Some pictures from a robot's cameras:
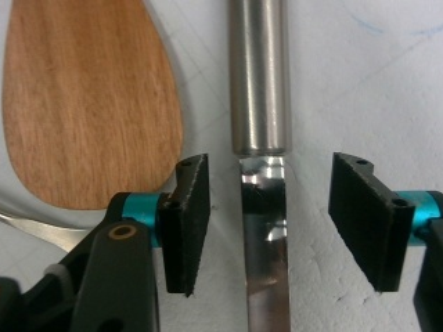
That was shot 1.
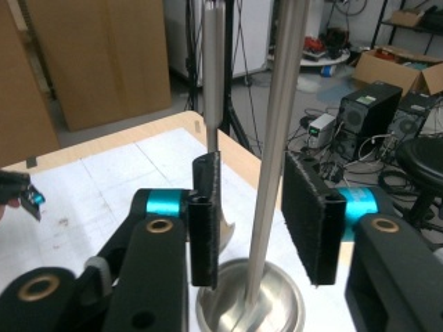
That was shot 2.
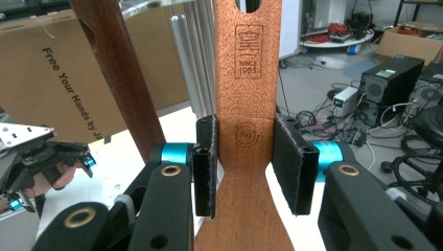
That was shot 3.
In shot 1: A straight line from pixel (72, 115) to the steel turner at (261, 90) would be 3 in long.
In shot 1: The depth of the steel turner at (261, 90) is 4 in.
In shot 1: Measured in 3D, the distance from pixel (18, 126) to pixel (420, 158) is 6 in.
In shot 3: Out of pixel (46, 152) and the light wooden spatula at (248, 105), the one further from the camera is pixel (46, 152).
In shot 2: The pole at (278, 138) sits 10 in from the camera.
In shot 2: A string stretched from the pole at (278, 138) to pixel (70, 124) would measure 78 in.
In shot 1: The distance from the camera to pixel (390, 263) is 3 in.
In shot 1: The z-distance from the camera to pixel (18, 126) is 5 in.
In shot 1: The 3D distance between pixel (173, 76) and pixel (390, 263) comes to 4 in.
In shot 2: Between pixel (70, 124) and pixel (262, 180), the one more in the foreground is pixel (262, 180).
